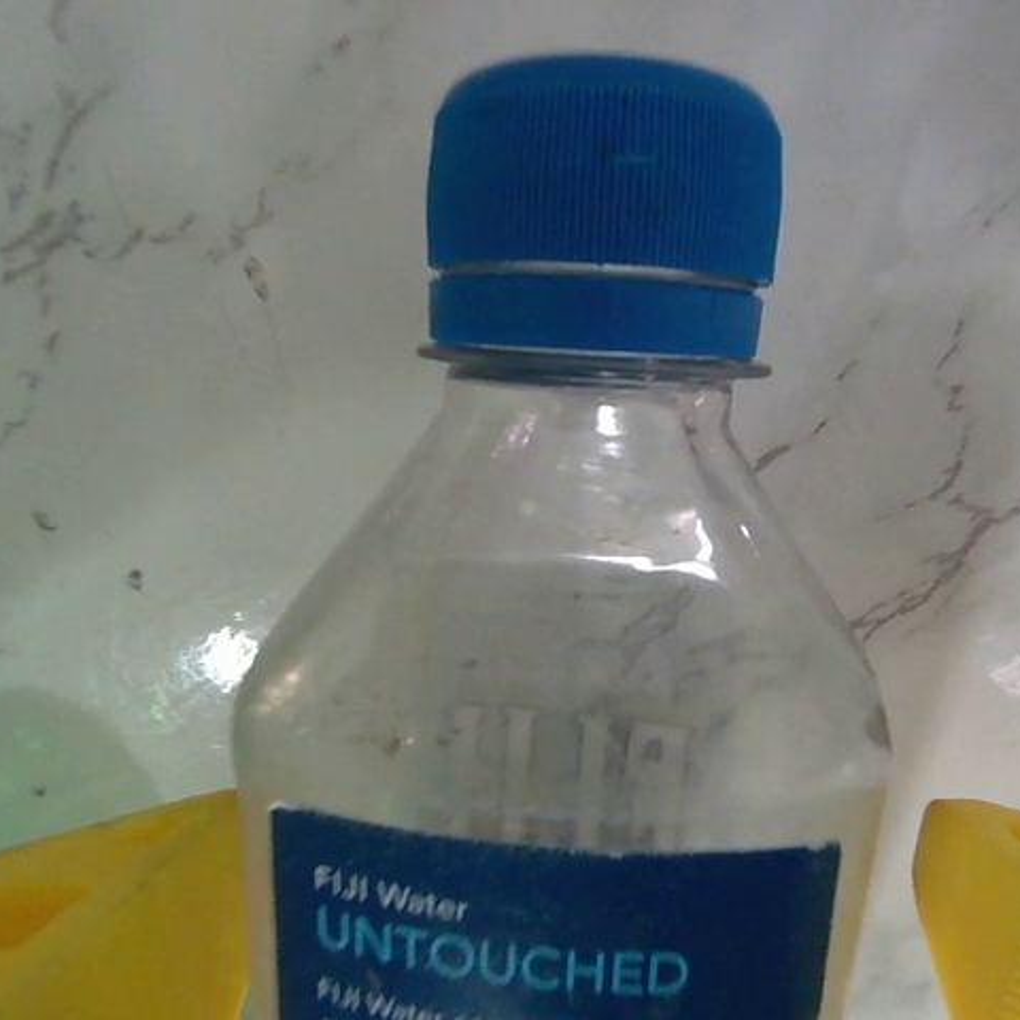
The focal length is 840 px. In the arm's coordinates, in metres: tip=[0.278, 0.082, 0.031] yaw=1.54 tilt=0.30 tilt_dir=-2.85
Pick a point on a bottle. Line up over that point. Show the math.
Bottle: at (559, 742)
Where the gripper would land: (611, 760)
Offset right in the image ~ -0.001 m
Offset up in the image ~ 0.024 m
Image right, in the arm's axes = (cos(yaw), sin(yaw)) = (cos(1.54), sin(1.54)) = (0.031, 1.000)
Image up, in the arm's axes = (-sin(yaw), cos(yaw)) = (-1.000, 0.031)
Move = offset right * image right + offset up * image up = -0.001 * (0.031, 1.000) + 0.024 * (-1.000, 0.031) = (-0.024, 0.000) m
Goal = tip + move = (0.278, 0.082) + (-0.024, 0.000) = (0.254, 0.082) m
Distance to move = sqrt((-0.024)**2 + 0.000**2) = 0.024 m
Lined up before the move (within 0.02 m)? 0.024 >= 0.02, so no
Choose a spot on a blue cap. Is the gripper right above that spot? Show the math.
Blue cap: at (617, 168)
Where the gripper would land: (611, 760)
Offset right in the image ~ 0.003 m
Offset up in the image ~ 0.067 m
Image right, in the arm's axes = (cos(yaw), sin(yaw)) = (cos(1.54), sin(1.54)) = (0.031, 1.000)
Image up, in the arm's axes = (-sin(yaw), cos(yaw)) = (-1.000, 0.031)
Move = offset right * image right + offset up * image up = 0.003 * (0.031, 1.000) + 0.067 * (-1.000, 0.031) = (-0.067, 0.005) m
Goal = tip + move = (0.278, 0.082) + (-0.067, 0.005) = (0.211, 0.087) m
Distance to move = sqrt((-0.067)**2 + 0.005**2) = 0.067 m
Lined up (within 0.02 m)? 0.067 >= 0.02, so no
